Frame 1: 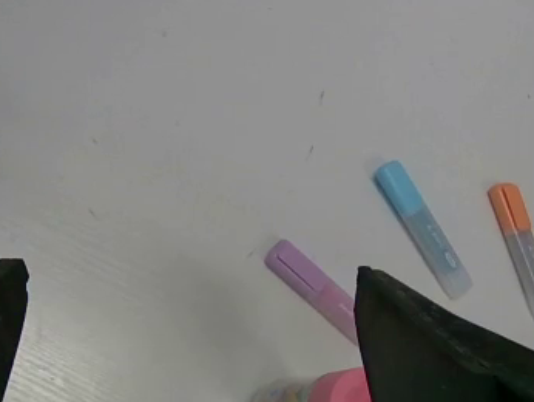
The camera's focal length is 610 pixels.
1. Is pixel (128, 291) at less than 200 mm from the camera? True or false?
false
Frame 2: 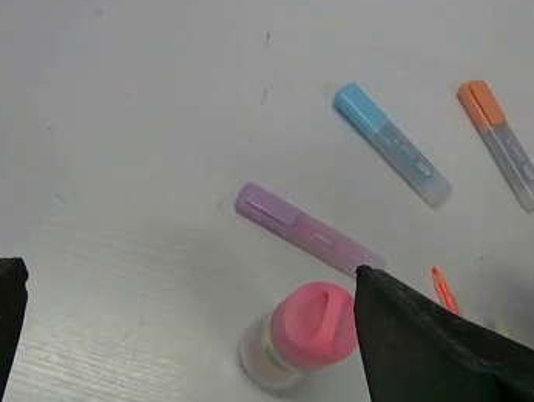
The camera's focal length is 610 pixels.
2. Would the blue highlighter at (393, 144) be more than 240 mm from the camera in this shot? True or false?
true
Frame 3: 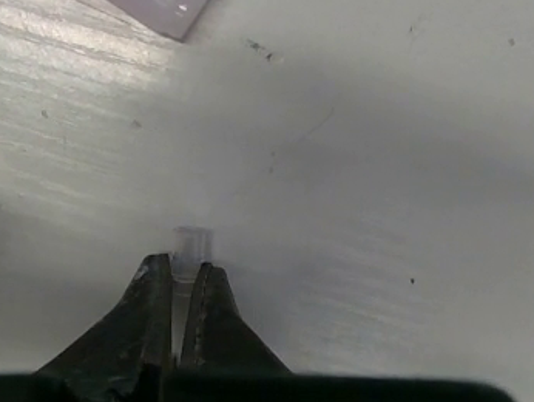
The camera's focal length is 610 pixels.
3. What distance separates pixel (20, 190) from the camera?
~142 mm
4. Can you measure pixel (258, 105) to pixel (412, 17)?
~43 mm
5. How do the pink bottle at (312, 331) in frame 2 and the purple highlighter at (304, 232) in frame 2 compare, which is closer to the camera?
the pink bottle
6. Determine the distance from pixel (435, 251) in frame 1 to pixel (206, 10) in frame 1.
~273 mm
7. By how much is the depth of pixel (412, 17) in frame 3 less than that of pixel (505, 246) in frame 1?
381 mm
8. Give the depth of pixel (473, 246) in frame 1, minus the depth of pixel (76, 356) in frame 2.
127 mm
